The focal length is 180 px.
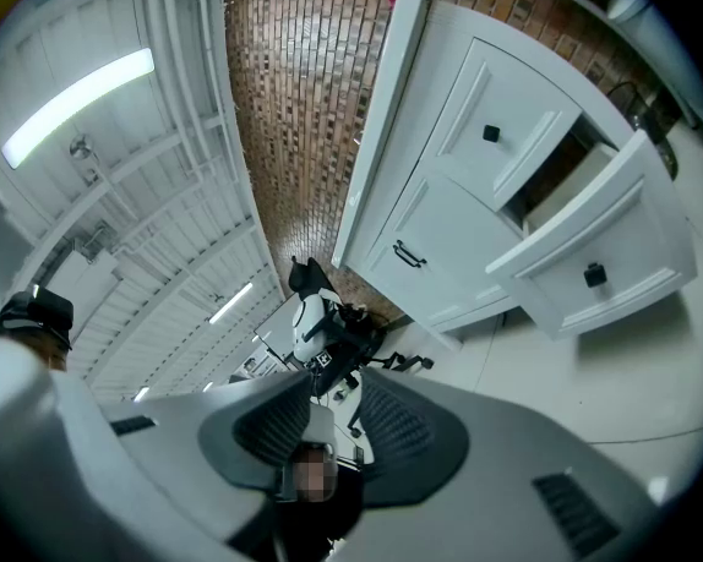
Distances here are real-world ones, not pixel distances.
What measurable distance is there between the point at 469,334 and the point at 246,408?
3.244 feet

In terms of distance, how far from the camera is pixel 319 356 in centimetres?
94.2

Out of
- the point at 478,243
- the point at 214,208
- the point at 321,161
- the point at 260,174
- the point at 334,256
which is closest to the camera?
the point at 478,243

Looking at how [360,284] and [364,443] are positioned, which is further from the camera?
[360,284]

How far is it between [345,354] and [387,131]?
36.68 inches

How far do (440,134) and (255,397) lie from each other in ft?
1.556

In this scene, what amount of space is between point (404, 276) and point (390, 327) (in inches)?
57.26

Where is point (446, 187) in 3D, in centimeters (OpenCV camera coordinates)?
(22.4, -21.4, 38.1)

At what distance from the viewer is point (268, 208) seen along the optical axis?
178.2 centimetres

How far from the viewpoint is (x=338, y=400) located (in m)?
1.728

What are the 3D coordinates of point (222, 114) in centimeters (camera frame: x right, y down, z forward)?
(-98.6, -129.3, 92.6)

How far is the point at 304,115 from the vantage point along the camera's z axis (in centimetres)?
80.4

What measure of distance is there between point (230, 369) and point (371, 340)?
4362mm

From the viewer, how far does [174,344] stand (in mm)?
2225

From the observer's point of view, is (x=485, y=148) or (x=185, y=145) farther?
(x=185, y=145)

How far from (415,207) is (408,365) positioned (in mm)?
861

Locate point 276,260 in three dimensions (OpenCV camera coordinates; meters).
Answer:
(-1.200, -0.328, 2.800)

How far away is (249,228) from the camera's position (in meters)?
2.237

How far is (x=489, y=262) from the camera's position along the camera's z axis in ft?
1.453

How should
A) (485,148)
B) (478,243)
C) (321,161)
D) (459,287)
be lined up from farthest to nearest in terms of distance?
(321,161)
(459,287)
(478,243)
(485,148)

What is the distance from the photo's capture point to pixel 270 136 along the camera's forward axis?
3.382 ft

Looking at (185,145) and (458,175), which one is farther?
(185,145)

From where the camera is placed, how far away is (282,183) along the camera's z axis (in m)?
1.354
